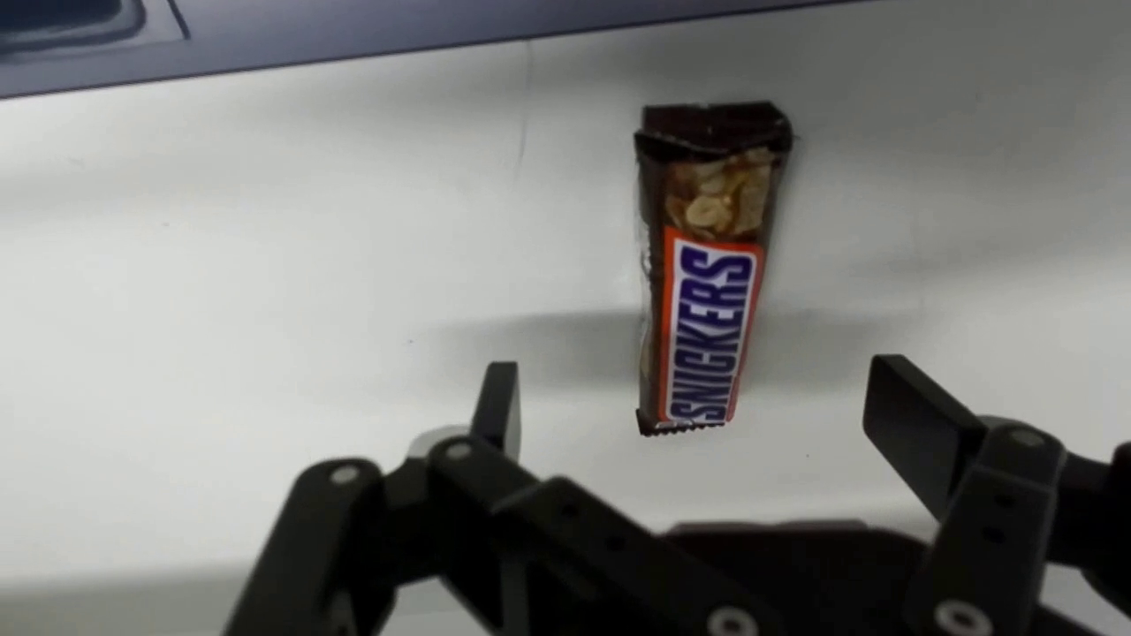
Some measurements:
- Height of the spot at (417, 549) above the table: 3 inches
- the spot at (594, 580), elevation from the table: 4 inches
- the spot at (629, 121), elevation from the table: 0 inches
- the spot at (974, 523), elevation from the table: 4 inches
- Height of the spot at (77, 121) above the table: 0 inches
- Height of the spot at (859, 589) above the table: 4 inches
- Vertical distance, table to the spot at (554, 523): 4 inches
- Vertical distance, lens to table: 5 inches
